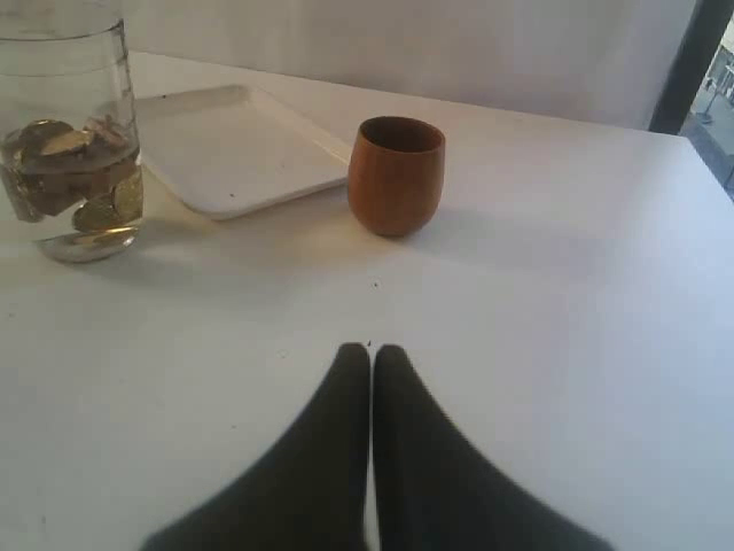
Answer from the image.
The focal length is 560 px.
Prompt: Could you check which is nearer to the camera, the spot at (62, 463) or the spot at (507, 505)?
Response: the spot at (507, 505)

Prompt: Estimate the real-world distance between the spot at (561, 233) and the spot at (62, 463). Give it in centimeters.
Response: 38.9 centimetres

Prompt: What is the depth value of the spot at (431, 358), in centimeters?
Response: 34.3 centimetres

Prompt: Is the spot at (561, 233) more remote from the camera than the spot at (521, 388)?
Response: yes

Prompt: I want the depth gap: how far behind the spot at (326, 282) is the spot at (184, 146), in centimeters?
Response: 14.3 centimetres

